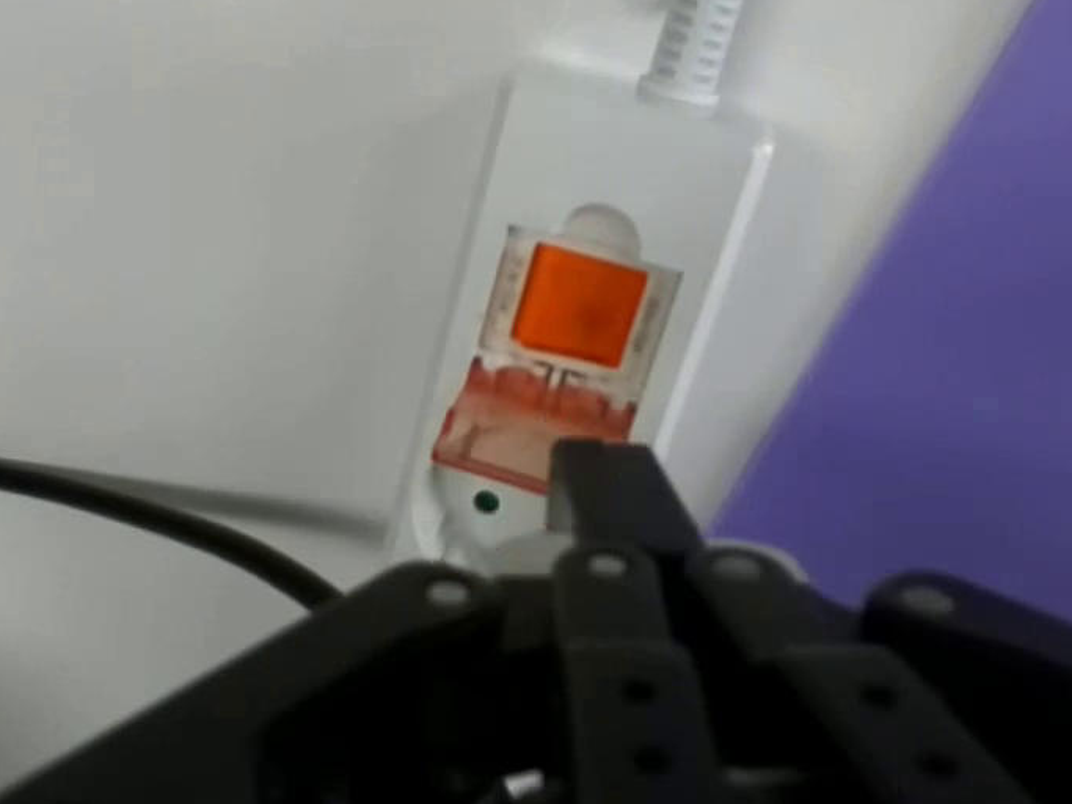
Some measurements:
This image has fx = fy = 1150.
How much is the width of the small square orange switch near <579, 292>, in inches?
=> Something like 0.8 in.
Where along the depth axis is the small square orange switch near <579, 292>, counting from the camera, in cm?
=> Depth: 21.6 cm.
